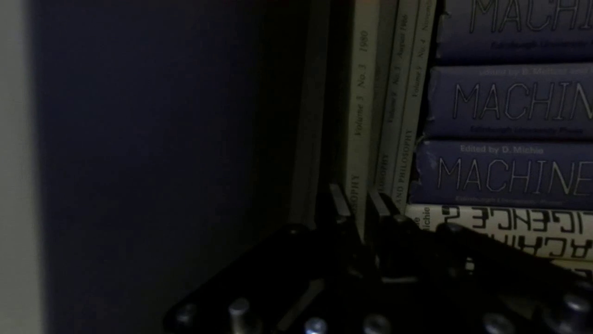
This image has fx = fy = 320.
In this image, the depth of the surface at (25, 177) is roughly 6.8 cm.
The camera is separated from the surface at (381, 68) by 17.8 cm.
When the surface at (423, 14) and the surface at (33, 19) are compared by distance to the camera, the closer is the surface at (33, 19).
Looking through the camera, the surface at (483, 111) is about 17.1 cm away.
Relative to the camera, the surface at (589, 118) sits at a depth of 16.2 cm.
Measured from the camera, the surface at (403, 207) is 19.0 cm away.
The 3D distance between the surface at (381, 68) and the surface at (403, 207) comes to 8.2 cm.
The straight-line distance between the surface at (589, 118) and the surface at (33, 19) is 22.6 cm.
